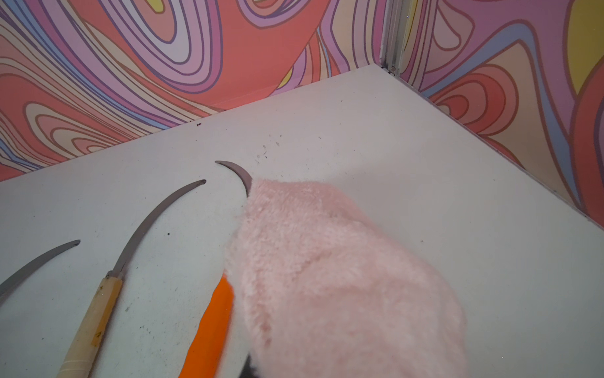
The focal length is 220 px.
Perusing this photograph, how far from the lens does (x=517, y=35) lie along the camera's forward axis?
30.9 centimetres

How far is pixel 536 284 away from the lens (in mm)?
217

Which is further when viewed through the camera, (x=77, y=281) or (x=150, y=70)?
(x=150, y=70)

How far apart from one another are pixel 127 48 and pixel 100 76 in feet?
0.252

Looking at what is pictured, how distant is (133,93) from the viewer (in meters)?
0.450

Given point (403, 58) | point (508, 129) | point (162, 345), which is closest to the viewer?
point (162, 345)

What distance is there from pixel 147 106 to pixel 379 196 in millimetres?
505

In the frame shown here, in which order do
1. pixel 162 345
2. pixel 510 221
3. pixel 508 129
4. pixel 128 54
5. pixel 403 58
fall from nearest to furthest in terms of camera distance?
pixel 162 345 → pixel 510 221 → pixel 508 129 → pixel 128 54 → pixel 403 58

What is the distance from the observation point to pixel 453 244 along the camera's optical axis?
9.78 inches

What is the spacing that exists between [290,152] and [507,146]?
34.5 centimetres

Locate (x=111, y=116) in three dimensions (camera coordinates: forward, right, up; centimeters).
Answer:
(46.1, -41.0, 14.6)

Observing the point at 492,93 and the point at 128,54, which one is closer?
the point at 492,93

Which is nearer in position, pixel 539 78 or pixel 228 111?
pixel 539 78

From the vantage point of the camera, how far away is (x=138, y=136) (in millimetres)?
504

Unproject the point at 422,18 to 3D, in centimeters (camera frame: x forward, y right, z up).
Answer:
(45.3, 23.9, 31.5)

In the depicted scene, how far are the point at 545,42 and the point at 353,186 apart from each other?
275 millimetres

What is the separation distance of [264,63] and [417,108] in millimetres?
326

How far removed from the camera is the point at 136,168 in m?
0.407

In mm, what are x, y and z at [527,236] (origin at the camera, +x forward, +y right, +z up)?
(245, 240, -48)

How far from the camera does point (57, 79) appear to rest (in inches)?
15.60

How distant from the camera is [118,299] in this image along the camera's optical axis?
0.838 feet

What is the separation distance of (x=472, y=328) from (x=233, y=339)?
220mm

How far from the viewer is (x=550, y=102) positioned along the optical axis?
11.55 inches
